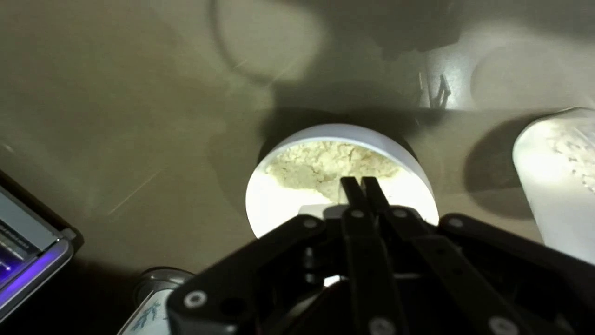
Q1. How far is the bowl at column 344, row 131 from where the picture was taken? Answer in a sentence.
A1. It's roughly 25.9cm from the lens.

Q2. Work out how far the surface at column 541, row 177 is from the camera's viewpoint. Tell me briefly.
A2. About 22.7cm.

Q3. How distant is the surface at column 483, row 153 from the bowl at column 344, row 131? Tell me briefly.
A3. ~13.0cm

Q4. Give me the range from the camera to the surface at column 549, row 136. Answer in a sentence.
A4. I'd estimate 24.4cm.

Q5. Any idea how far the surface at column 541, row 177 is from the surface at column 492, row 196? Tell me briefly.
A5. approx 8.8cm

